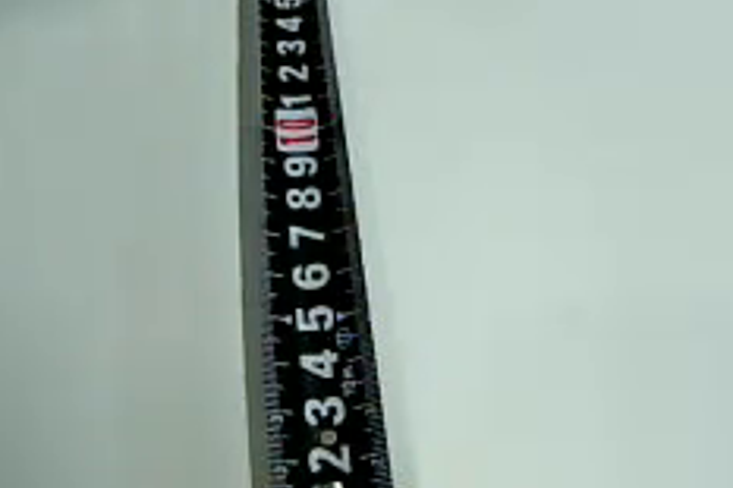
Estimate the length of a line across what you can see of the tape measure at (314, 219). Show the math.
True size: about 2.3 cm
Endpoints: (253, 228), (352, 214)
Size in the image = sqrt((352 - 253)^2 + (228 - 214)^2) = 100 px
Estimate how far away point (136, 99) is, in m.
0.19
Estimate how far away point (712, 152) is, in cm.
18.4
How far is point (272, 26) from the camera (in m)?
0.19
